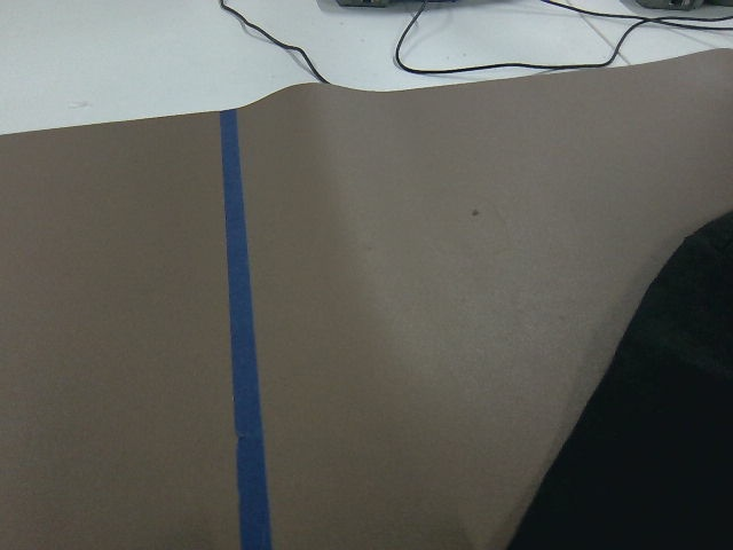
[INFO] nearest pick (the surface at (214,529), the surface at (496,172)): The surface at (214,529)
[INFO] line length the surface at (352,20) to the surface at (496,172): 17 in
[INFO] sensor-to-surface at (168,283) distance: 10 in
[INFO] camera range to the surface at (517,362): 9 in
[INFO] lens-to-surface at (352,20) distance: 25 in
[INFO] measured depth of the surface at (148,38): 23 in
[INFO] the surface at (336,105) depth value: 13 in
